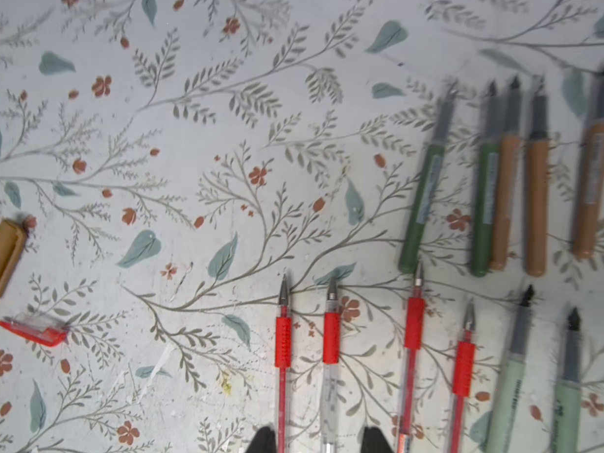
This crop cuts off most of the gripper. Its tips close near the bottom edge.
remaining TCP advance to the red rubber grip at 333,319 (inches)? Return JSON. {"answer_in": 4.2}
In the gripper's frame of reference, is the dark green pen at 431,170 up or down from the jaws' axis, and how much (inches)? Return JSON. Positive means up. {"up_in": 1.6}
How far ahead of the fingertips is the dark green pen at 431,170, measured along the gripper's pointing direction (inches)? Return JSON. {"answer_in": 5.9}
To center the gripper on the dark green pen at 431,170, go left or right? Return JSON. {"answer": "right"}
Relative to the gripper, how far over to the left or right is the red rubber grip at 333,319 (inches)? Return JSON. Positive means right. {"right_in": 0.2}
